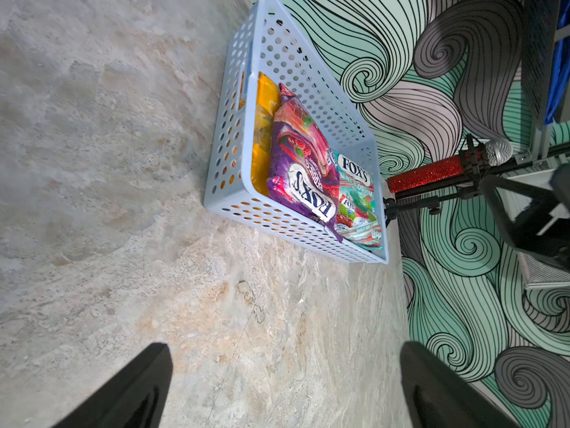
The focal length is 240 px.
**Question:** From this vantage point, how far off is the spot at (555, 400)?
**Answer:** Around 59 cm.

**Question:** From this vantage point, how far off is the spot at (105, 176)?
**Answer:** Around 19 cm.

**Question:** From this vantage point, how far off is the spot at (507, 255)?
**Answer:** Around 68 cm.

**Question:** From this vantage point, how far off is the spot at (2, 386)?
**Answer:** Around 13 cm.

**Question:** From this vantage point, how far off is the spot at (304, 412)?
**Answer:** Around 31 cm.

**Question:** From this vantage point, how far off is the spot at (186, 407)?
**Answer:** Around 20 cm.

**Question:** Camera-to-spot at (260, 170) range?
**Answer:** Around 26 cm.

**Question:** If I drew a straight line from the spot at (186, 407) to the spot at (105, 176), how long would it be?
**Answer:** Around 19 cm.

